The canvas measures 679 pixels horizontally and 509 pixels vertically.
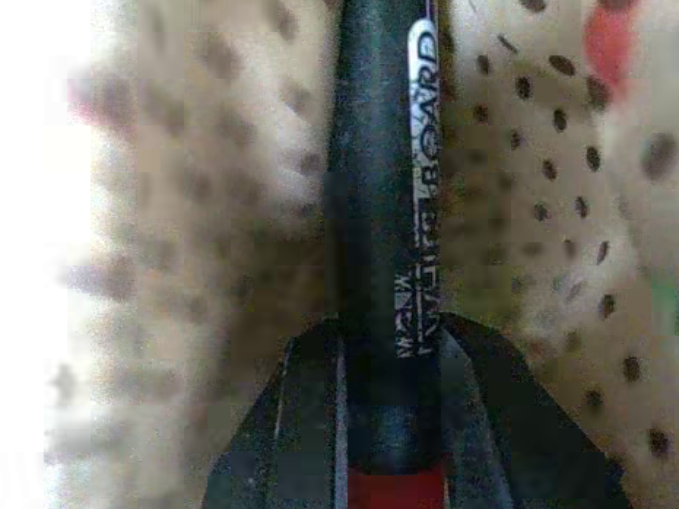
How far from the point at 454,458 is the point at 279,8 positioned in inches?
2.62

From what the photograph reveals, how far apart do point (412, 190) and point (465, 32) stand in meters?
0.03

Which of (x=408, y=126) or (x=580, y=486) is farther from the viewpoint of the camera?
(x=408, y=126)

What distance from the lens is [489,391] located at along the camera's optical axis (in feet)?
0.23

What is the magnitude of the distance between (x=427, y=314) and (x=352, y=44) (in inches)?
1.60

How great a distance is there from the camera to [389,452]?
9.3 cm

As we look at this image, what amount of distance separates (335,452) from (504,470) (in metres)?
0.02

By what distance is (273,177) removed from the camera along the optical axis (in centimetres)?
8.8

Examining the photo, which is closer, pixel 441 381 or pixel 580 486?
pixel 580 486

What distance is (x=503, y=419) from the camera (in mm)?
67

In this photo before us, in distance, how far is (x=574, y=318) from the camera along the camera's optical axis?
102mm

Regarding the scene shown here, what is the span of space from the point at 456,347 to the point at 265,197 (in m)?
0.04

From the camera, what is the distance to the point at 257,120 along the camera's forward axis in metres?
0.08

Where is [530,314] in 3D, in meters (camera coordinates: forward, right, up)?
(0.111, 0.037, -0.012)

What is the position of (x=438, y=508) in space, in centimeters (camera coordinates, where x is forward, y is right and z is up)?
(9.9, 1.8, -4.5)

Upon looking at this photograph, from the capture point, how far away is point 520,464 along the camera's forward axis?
0.06 meters

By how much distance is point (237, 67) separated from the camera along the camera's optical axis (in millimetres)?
76

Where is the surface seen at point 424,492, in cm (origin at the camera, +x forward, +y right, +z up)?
(9.7, 1.5, -4.1)

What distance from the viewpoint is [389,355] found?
0.09 meters
